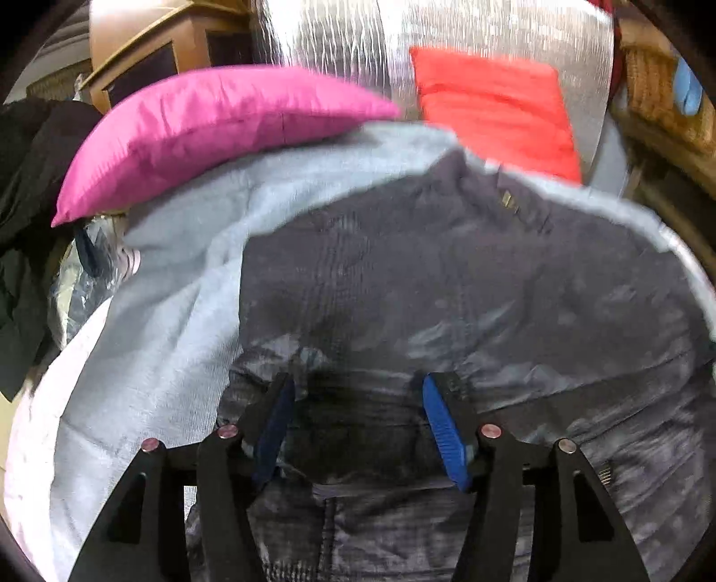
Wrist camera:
Which sits closer to the camera, the spot at (517, 142) or the spot at (163, 202), in this frame? Use a full sentence.
Of the spot at (517, 142) and the spot at (163, 202), the lower depth value goes to the spot at (163, 202).
Tell me the distance from the camera to the spot at (445, 335). Use a full sentence.
The spot at (445, 335) appears at a camera distance of 5.7 inches.
The spot at (432, 521) and the spot at (421, 211): which one is nearer to the camera? Use a full sentence.
From the camera's viewpoint, the closer of the spot at (432, 521) and the spot at (421, 211) is the spot at (432, 521).
Along the viewing direction, how far away is the spot at (470, 106)? Use a full sentence.
The estimated depth of the spot at (470, 106) from the camera is 18.5 inches.
In three-dimensional space, how far apart are the spot at (163, 202) and the spot at (421, 211)? Use a full sentence.
In the real scene, the spot at (163, 202) and the spot at (421, 211) are separated by 12.5 inches, point to point.
Give the depth of the spot at (369, 170) relative to the camera. Use a full sentence.
Seen from the camera, the spot at (369, 170) lies at a depth of 11.1 inches.
